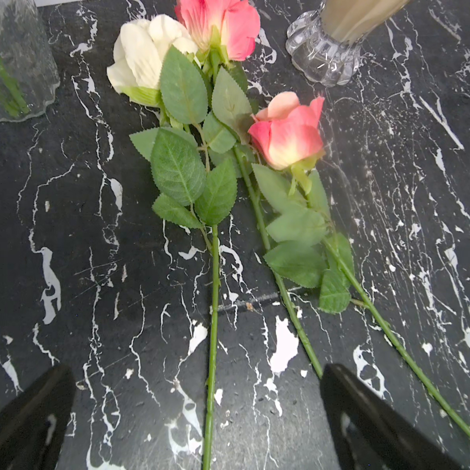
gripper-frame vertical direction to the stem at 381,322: down
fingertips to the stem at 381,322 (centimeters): 22
